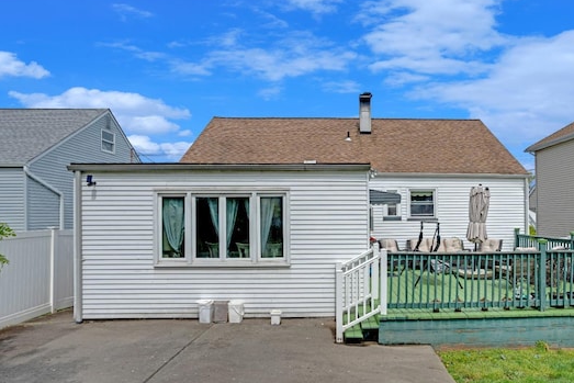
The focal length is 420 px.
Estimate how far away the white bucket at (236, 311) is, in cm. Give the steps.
Edge pixels: (235, 299), (235, 323)
Actual size: about 40.6 cm
Size in pixels = 323 - 299 = 24 px
Distance from the camera = focal length * actual size / size in pixels = 420 * 40.6 / 24 = 710.5 cm
